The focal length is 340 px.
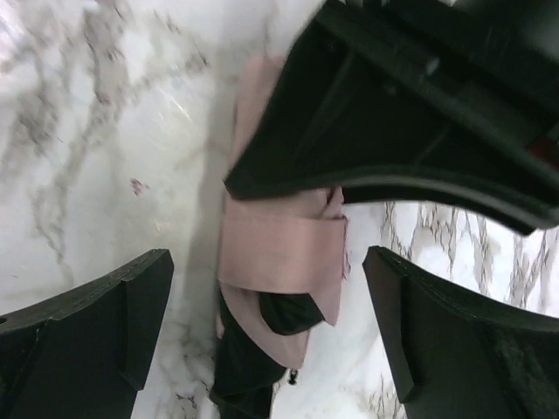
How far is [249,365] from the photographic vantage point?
161 mm

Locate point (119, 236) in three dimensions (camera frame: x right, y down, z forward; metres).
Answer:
(-0.078, 0.012, 0.164)

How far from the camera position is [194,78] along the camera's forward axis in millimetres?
175

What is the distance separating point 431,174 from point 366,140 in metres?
0.027

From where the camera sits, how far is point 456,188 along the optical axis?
0.318ft

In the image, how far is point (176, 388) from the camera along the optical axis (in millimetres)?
182

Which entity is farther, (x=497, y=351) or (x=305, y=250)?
(x=305, y=250)

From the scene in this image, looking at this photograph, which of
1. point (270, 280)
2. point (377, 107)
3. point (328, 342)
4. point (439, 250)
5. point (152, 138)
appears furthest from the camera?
point (439, 250)

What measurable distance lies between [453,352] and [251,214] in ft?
0.316

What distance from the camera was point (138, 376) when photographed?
11.3 cm

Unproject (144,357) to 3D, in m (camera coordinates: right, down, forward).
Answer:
(-0.048, 0.051, 0.118)

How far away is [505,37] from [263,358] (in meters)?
0.151

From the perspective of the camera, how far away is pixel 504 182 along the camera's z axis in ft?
0.300

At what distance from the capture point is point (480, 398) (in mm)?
67

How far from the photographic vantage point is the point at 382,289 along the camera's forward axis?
0.422 feet

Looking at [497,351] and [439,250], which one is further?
[439,250]

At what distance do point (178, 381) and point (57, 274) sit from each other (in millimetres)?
83

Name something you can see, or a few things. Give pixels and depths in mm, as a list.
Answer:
- umbrella (279,253): 146 mm
